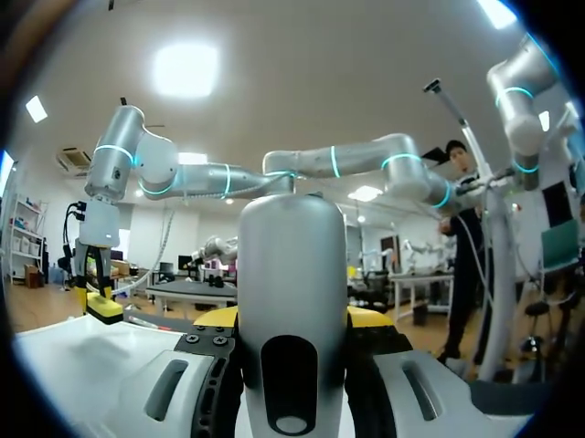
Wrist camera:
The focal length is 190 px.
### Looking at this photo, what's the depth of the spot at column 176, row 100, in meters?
1.522

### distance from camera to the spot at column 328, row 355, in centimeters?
7.1

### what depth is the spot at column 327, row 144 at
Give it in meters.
2.582

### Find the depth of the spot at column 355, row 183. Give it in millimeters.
3699

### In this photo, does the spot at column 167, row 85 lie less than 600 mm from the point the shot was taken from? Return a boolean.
False

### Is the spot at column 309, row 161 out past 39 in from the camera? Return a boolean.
False

